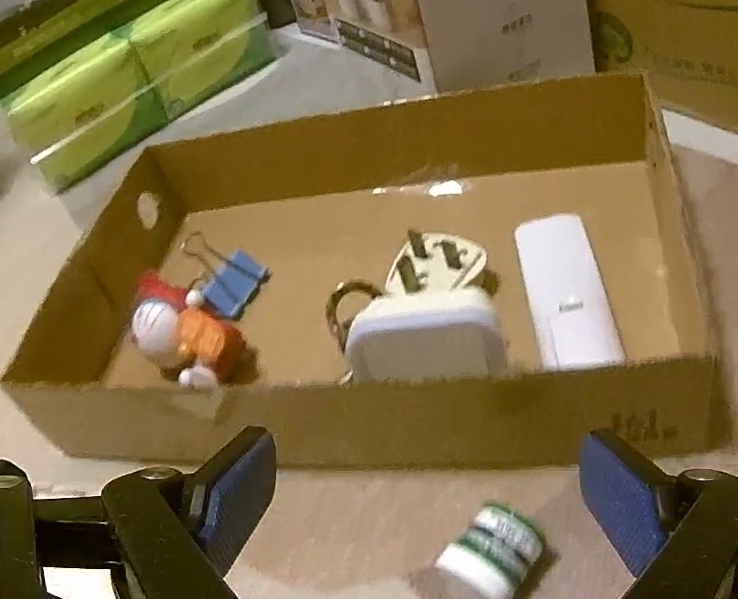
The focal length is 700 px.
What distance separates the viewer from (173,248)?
1.546ft

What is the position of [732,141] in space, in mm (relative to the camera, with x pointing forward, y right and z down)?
(392, 229, -99)

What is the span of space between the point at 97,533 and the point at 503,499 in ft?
0.71

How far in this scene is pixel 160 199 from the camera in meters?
0.47

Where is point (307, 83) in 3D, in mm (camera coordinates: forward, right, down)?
(602, -57, -191)

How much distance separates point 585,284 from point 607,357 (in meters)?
0.05

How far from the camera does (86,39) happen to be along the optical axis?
0.60m

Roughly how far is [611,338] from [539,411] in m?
0.07

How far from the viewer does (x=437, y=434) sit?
27.3 cm

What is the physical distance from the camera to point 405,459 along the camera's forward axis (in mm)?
290

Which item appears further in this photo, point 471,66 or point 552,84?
point 471,66

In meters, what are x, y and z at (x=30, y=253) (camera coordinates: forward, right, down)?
(0.536, -0.284, -0.036)

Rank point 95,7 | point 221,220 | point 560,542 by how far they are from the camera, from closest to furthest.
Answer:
1. point 560,542
2. point 221,220
3. point 95,7

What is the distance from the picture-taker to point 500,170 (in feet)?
1.39

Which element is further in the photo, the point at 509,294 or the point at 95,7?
the point at 95,7

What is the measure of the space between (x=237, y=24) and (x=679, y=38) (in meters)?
0.41

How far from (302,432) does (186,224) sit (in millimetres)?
249

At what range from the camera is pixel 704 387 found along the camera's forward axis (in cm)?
23.1

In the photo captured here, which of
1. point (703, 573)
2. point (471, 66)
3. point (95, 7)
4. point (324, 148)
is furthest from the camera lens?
point (95, 7)

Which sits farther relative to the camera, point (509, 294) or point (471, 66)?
point (471, 66)

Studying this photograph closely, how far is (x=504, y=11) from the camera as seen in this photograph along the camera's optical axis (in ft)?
1.29

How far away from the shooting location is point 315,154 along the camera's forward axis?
1.440 feet

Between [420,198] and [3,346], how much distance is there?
0.31 metres
